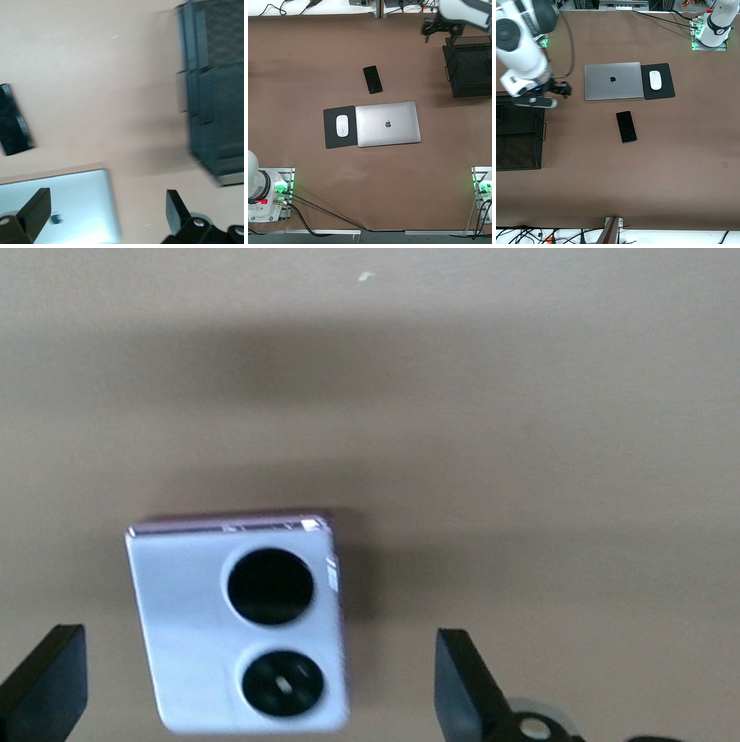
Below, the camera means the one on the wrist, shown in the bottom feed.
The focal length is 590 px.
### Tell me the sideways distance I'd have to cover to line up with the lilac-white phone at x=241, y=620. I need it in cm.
left 1.1

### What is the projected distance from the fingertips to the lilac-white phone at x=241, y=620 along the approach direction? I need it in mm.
48

